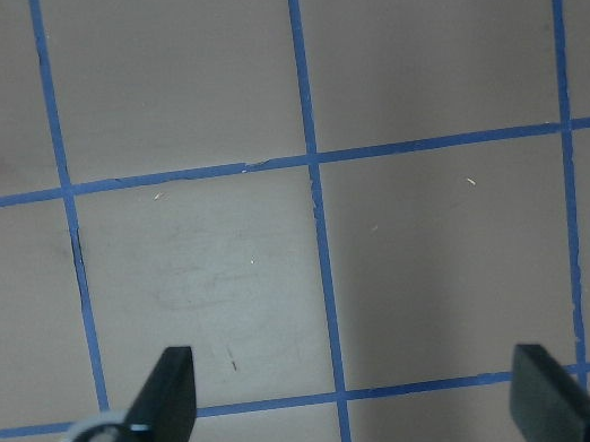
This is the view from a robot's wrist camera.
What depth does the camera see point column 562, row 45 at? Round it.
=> Around 48 cm.
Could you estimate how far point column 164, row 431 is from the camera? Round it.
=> It's about 12 cm away.
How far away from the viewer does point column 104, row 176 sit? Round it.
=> 51 cm.
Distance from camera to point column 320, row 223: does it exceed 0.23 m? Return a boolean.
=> true
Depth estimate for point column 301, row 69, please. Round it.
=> Close to 49 cm.
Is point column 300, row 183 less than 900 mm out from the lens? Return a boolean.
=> true
